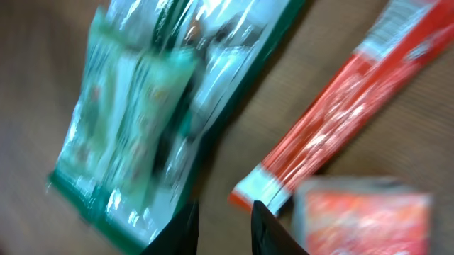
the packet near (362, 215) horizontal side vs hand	Right
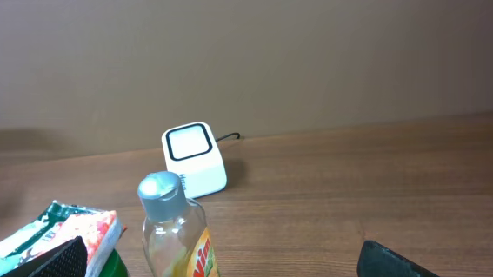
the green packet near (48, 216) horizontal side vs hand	Left
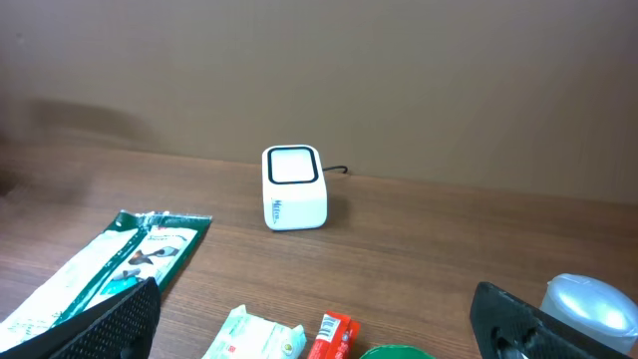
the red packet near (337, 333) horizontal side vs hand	Right
